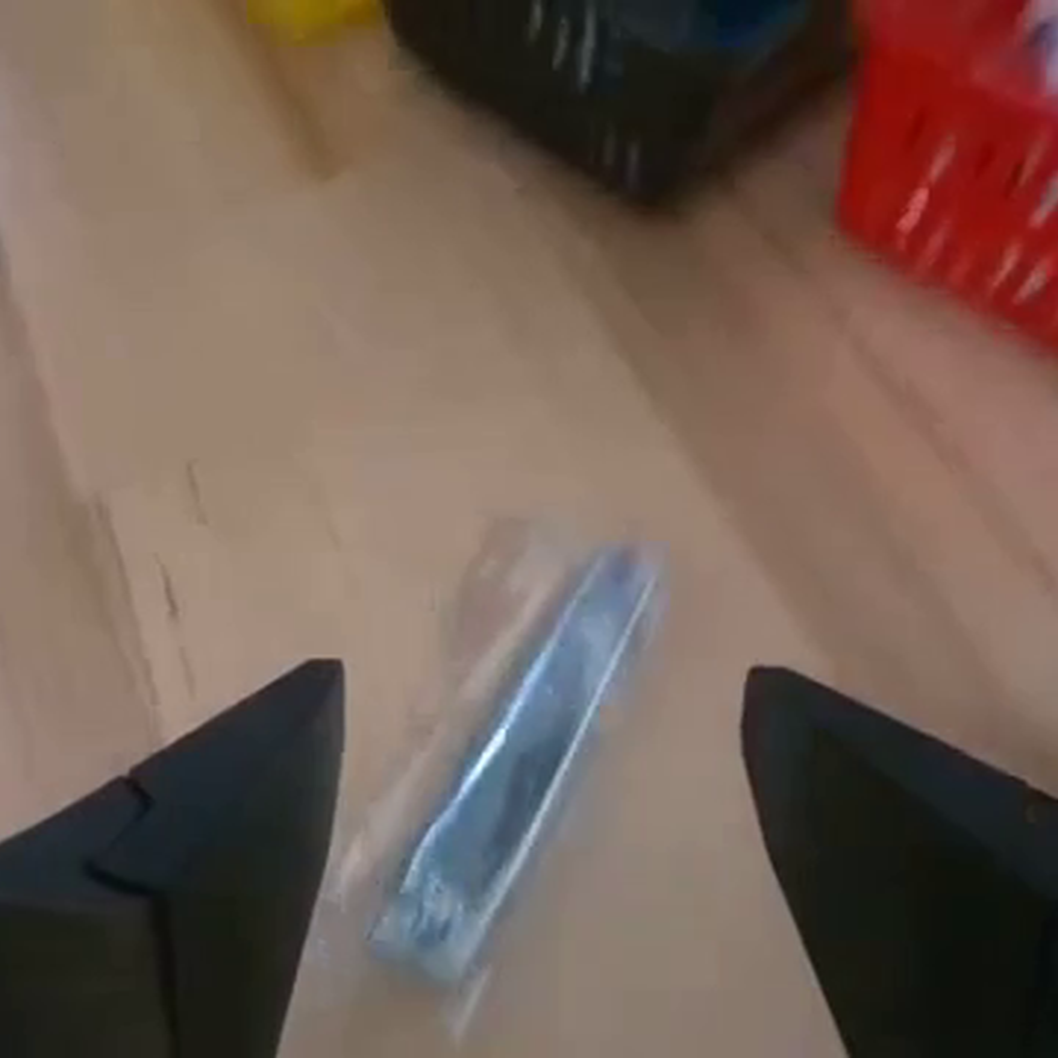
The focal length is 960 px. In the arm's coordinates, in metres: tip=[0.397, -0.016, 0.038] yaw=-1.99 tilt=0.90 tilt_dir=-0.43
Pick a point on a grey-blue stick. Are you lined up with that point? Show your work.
Grey-blue stick: at (512, 747)
Spot straight below the gripper: (537, 802)
Gap right in the picture ~ -0.003 m
Gap up in the picture ~ 0.007 m
Picture right, in the arm's axes = (cos(yaw), sin(yaw)) = (cos(-1.99), sin(-1.99)) = (-0.407, -0.913)
Picture up, in the arm's axes = (-sin(yaw), cos(yaw)) = (0.913, -0.407)
Move = gap right * picture right + gap up * picture up = -0.003 * (-0.407, -0.913) + 0.007 * (0.913, -0.407) = (0.008, 0.000) m
Goal = tip + move = (0.397, -0.016) + (0.008, 0.000) = (0.405, -0.016) m
Length of the move = sqrt(0.008**2 + 0.000**2) = 0.008 m
Lined up (within 0.02 m)? 0.008 < 0.02, so yes
